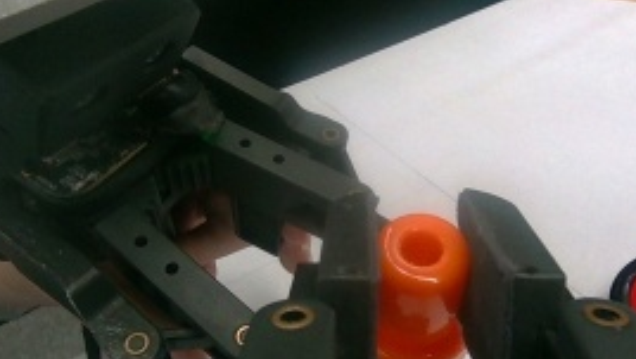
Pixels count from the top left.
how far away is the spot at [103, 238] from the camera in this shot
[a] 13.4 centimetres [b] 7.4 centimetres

a

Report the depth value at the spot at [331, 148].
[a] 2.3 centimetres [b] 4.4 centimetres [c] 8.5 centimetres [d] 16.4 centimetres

d

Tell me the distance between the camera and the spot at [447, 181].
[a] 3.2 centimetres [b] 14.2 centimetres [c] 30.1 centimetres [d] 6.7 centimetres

c

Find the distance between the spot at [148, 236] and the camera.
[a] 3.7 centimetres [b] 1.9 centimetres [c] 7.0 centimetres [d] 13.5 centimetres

d

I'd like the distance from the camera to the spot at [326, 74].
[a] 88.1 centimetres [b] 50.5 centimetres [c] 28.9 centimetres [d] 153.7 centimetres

b

